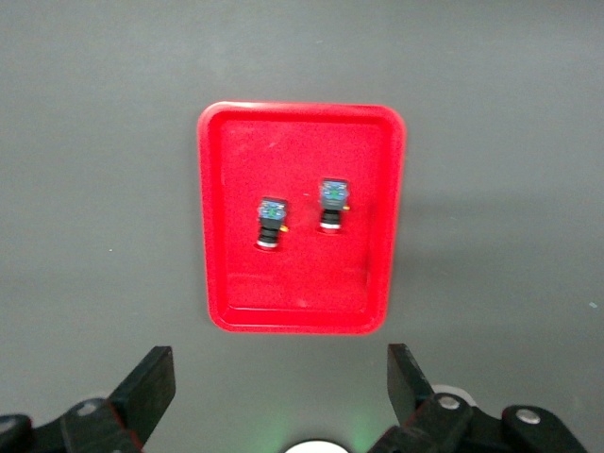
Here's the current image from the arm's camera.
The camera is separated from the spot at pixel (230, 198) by 51.6 cm.
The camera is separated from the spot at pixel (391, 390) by 14.8 cm.
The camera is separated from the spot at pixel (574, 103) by 48.4 cm.
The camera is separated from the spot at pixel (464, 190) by 51.8 cm.
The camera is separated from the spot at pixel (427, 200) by 52.2 cm.
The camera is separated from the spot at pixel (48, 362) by 59.4 cm.
